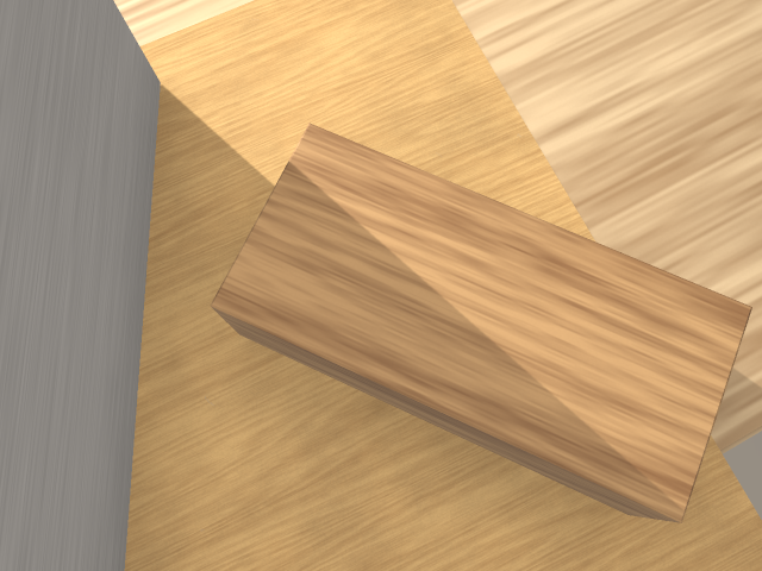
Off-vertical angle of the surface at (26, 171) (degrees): 0
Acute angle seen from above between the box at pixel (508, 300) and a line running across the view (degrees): 25
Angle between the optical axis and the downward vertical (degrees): 16
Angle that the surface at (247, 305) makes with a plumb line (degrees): 90
